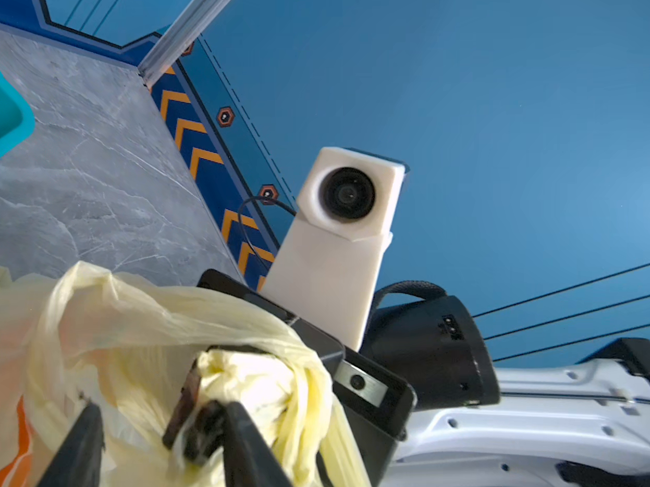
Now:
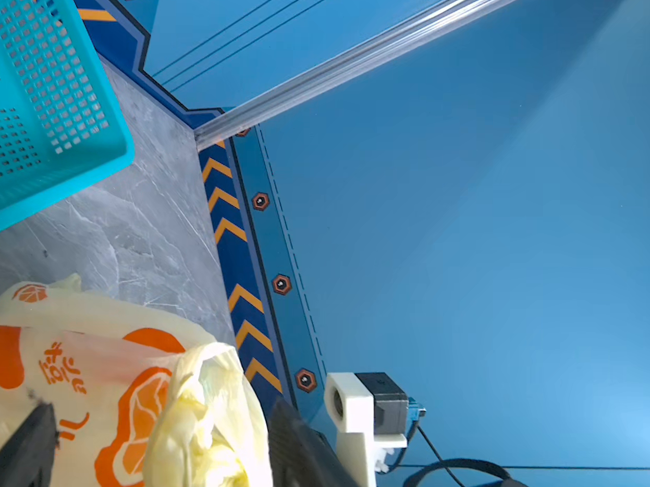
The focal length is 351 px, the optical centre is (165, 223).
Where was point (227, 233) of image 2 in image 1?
[201, 161]
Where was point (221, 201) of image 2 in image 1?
[188, 131]
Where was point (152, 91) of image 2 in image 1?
[72, 41]
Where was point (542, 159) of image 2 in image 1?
out of view
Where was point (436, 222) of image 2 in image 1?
[410, 72]
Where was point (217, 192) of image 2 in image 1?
[181, 123]
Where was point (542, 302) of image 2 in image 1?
[541, 118]
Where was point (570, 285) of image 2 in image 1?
[570, 88]
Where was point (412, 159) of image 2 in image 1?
[369, 10]
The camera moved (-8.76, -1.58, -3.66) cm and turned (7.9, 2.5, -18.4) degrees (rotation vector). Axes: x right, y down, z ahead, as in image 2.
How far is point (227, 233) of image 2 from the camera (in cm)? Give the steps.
Match in image 1: (201, 161)
Lens distortion: small
With the camera's turn undone = (201, 161) rotated by (-7.9, -2.5, 18.4) degrees = (195, 221)
Disparity in x = 195 - 227 = -32 px
Pixels from centre = 195 - 165 = 30 px
Depth = (focal length × move right - pixels from centre × move ahead) / disparity = (351 × (-8.76) - 30 × (-3.66)) / (-32) = (-3074.76 - (-109.8)) / (-32) = -2964.96 / (-32) = 92.7 cm
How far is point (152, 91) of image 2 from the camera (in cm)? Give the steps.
Match in image 1: (72, 41)
Lens distortion: small, but non-square pixels can throw off triangulation
Depth by eye ≈ 79.6 cm
